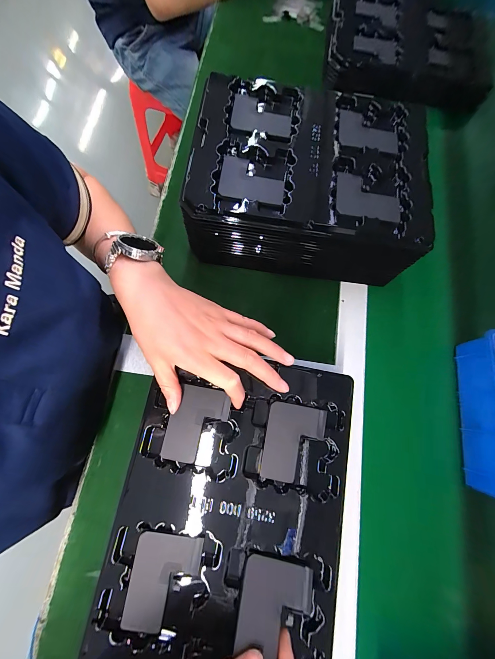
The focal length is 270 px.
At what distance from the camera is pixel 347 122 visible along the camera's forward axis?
359 mm

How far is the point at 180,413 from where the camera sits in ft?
0.925

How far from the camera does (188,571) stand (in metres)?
0.247

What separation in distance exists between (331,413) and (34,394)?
26.7 centimetres

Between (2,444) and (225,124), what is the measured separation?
390 millimetres

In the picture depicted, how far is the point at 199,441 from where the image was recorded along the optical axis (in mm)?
277

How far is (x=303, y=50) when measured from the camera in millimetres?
567

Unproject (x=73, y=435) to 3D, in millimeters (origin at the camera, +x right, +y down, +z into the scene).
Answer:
(-170, 104, 259)

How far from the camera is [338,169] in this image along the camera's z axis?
0.331 metres

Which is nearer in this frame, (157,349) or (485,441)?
(157,349)

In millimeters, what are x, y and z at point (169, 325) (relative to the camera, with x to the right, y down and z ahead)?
(-73, -4, 252)

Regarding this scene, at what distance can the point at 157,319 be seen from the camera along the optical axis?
0.829 feet

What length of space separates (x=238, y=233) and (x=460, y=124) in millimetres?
595

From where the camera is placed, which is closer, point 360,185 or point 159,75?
point 360,185

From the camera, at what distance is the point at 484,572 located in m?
0.393

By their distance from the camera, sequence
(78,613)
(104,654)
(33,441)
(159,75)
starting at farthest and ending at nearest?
(159,75) → (78,613) → (104,654) → (33,441)

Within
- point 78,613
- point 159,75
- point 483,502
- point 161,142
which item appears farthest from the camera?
point 161,142

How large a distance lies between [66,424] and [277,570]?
235mm

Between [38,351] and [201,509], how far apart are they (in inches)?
7.82

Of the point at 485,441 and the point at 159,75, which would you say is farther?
the point at 159,75

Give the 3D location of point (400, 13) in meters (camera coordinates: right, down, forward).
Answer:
(0.295, -0.610, 0.530)

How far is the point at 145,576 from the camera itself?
243 millimetres

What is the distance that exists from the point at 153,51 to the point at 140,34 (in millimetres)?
69
